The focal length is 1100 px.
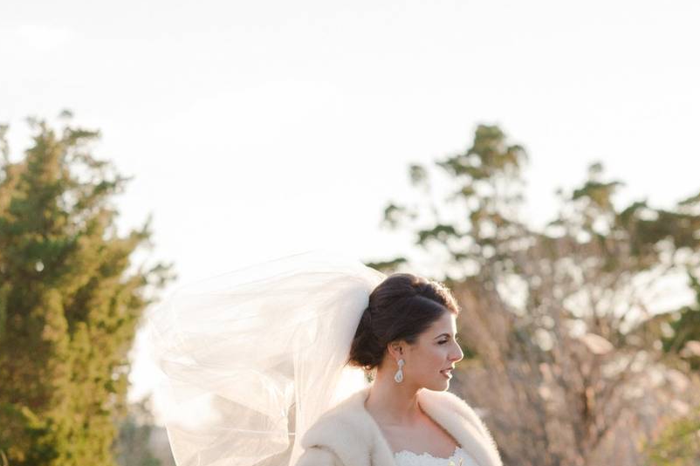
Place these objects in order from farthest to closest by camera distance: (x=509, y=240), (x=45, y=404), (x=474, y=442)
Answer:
(x=509, y=240) > (x=45, y=404) > (x=474, y=442)

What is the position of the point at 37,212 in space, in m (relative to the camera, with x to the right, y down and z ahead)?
(-3.54, -0.23, 12.46)

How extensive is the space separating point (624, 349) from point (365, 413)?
1272 cm

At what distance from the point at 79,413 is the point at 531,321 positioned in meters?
8.34

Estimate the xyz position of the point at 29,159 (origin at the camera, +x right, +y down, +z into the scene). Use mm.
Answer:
(-3773, -867, 12920)

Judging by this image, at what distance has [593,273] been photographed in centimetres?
1824

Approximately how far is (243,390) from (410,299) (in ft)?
2.72

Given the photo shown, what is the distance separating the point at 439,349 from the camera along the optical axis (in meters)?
4.04

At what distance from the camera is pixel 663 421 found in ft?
43.6

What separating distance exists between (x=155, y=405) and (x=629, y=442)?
35.9 feet

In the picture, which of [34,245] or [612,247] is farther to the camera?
[612,247]

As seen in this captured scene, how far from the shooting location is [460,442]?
13.8 ft

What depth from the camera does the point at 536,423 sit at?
15.3 meters

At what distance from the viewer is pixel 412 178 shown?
2261 centimetres

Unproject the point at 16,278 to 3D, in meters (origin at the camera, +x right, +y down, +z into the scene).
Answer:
(-3.63, 0.50, 11.92)

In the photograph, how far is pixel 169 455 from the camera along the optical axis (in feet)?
64.8

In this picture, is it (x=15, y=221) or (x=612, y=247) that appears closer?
(x=15, y=221)

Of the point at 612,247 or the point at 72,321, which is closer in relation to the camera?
the point at 72,321

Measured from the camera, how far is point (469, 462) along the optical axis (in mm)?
4168

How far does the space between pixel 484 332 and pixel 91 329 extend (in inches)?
252

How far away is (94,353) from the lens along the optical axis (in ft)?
39.5

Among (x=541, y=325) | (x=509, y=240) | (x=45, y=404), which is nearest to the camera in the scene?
(x=45, y=404)

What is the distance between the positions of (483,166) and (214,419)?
1758 centimetres
